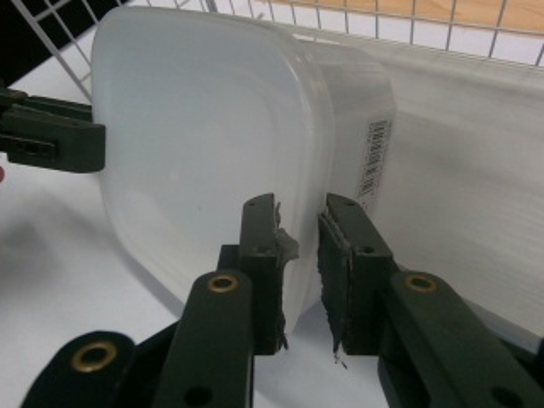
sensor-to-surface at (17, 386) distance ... 18.9 cm
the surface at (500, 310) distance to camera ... 14.5 cm
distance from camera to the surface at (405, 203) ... 18.2 cm
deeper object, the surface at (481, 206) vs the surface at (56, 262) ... The surface at (56, 262)
